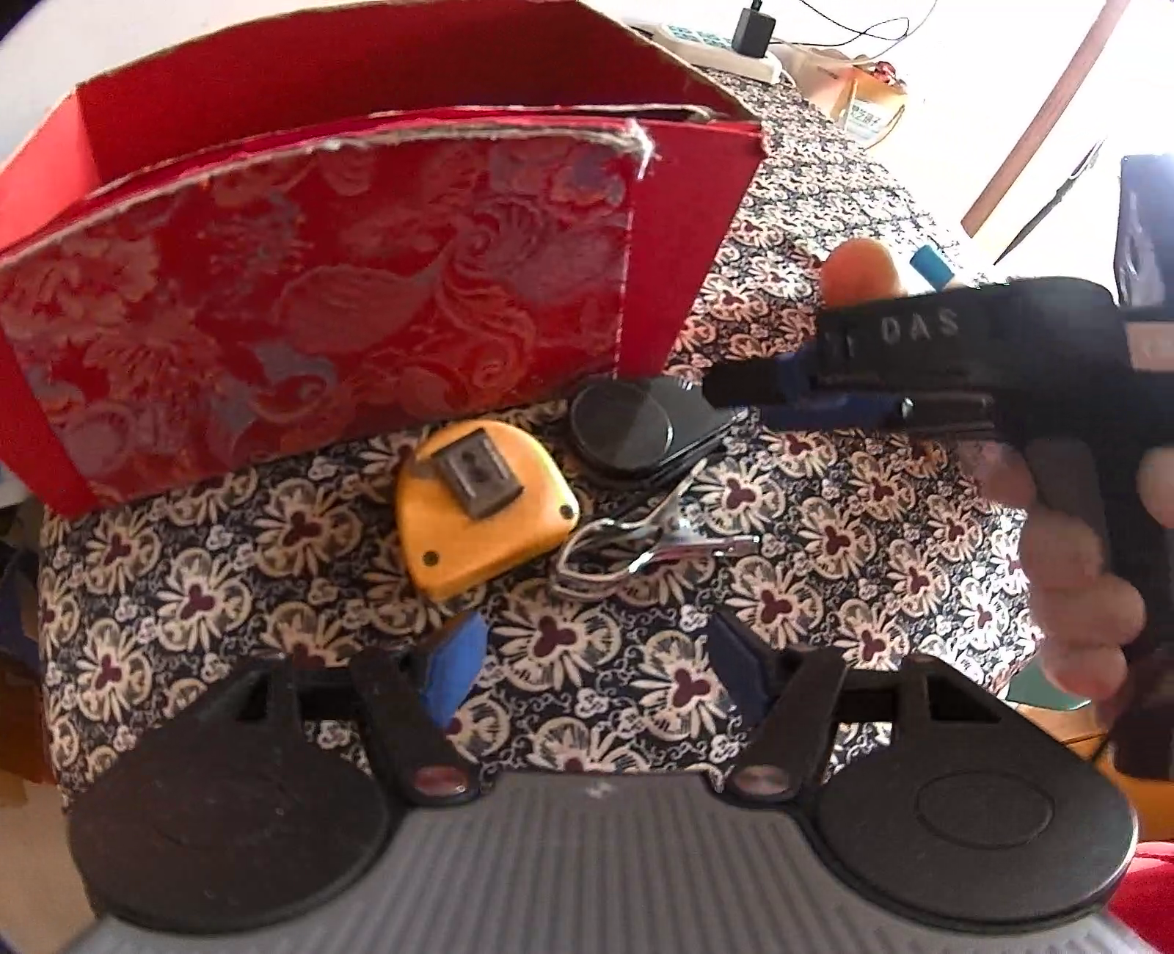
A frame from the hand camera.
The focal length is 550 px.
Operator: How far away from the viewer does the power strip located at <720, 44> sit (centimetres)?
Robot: 51.9
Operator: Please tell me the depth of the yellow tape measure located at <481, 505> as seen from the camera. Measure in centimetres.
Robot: 17.0
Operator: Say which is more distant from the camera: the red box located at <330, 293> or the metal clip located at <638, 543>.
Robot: metal clip
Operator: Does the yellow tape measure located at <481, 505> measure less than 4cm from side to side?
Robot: No.
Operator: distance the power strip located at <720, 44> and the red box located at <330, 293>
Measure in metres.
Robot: 0.686
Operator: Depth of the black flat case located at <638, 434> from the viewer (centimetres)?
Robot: 20.4
